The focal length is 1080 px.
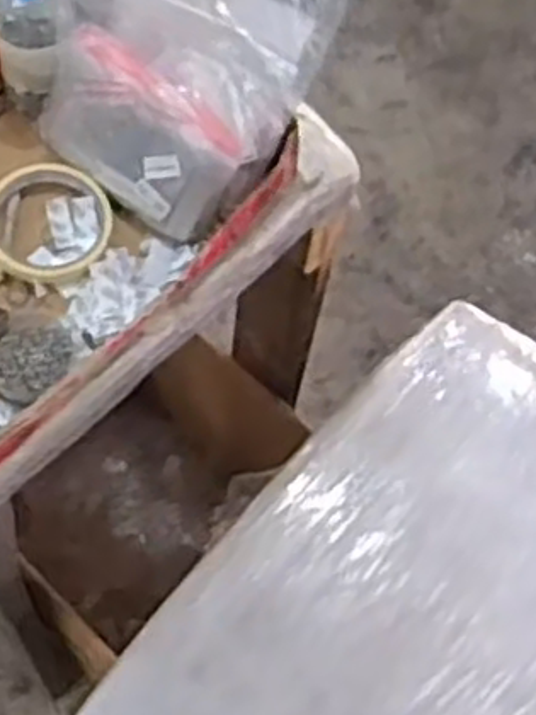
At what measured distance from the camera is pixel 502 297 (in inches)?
68.64

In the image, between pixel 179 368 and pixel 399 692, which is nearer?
pixel 399 692

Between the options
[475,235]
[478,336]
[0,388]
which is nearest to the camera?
[0,388]

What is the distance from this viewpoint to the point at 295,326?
1072 mm

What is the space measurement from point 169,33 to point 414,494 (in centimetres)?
40.3

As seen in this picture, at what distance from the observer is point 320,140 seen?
81.2cm

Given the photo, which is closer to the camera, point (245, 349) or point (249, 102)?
point (249, 102)

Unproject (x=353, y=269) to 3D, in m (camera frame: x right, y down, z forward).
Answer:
(0.137, -0.146, 1.800)

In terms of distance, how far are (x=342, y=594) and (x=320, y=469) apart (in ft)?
0.358

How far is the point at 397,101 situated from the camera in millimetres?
1941

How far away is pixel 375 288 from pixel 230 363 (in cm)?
62.8

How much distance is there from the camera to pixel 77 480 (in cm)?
139.9

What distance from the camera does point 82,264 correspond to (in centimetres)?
74.5

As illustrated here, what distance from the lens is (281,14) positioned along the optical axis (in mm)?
737

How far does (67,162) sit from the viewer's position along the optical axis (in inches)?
30.82

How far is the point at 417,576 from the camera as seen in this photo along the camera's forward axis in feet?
2.736

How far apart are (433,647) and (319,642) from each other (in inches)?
3.34

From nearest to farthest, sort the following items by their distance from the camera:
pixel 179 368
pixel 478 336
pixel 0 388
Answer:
pixel 0 388, pixel 478 336, pixel 179 368

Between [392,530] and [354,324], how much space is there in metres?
0.867

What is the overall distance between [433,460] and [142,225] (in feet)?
1.013

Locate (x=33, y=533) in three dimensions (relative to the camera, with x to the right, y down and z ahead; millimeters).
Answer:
(-287, 214, 1306)

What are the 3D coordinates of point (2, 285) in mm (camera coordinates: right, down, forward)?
(-186, -51, 740)

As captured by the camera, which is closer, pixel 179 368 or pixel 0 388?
pixel 0 388
